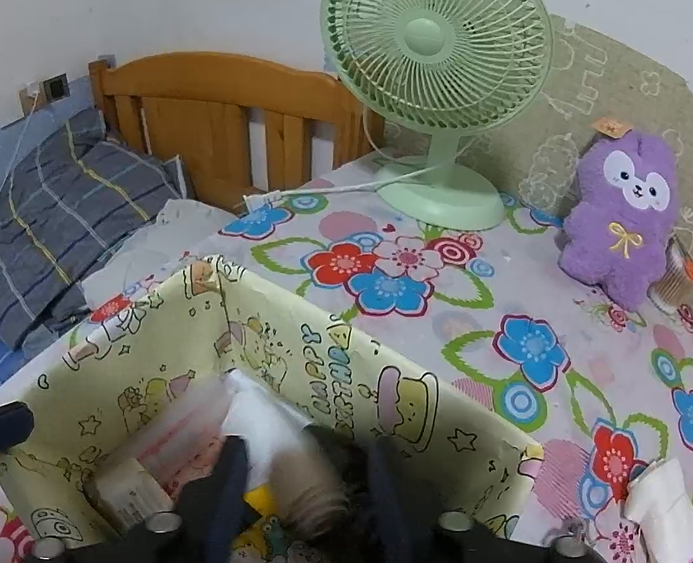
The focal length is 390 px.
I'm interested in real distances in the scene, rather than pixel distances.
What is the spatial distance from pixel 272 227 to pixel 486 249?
0.23m

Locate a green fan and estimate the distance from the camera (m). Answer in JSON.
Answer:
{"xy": [438, 54], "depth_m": 0.293}

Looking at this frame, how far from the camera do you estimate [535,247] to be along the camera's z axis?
442mm

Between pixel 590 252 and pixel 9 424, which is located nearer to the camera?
pixel 9 424

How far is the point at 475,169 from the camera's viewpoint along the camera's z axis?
566 mm

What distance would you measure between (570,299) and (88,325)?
472 millimetres

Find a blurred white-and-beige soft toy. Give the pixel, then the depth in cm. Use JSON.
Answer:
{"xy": [311, 486], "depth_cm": 15.5}

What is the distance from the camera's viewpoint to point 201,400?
0.21 meters

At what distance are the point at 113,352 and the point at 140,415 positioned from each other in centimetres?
4.8

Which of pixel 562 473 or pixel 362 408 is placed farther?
pixel 562 473

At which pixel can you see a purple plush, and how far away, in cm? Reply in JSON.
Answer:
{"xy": [622, 219], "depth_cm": 35.4}

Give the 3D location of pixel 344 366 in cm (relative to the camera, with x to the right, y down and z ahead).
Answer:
(-0.1, 4.0, 18.2)

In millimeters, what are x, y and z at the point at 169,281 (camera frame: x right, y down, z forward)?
(-91, -2, 188)

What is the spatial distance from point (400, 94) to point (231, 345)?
274 millimetres

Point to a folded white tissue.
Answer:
(667, 511)

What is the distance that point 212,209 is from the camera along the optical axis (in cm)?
58.0

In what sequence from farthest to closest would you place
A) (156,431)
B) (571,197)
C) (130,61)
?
(130,61) → (571,197) → (156,431)

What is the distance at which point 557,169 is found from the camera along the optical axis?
0.48 meters

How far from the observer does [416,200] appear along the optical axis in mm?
448

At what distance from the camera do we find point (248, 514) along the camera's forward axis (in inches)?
6.29

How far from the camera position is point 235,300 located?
0.21m
